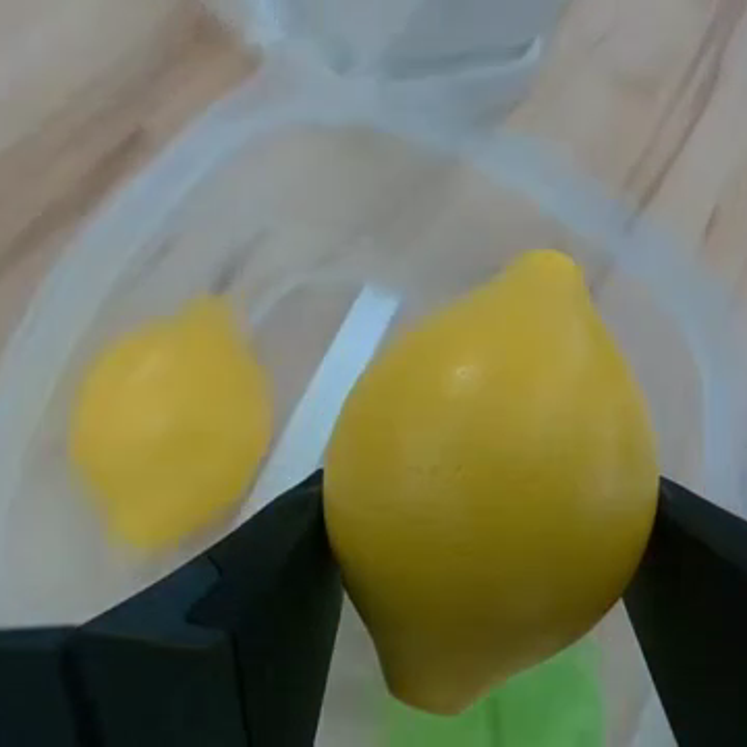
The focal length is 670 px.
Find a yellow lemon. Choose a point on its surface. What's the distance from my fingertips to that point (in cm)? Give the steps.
Where the fingertips would meet: at (475, 498), depth ~ 11.0 cm
Yellow lemon: at (492, 476), depth ~ 7.3 cm
Forward = object depth - fingertip depth = 7.3 - 11.0 = -3.7 cm
Right of the fingertips ~ -0.1 cm
Down from the fingertips ~ -0.9 cm
Straight-line distance = sqrt(forward**2 + right**2 + down**2) = sqrt((-3.7)**2 + (-0.1)**2 + (-0.9)**2) = 3.8 cm
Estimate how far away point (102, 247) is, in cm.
18.9
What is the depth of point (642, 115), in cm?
26.9
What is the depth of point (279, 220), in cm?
20.6
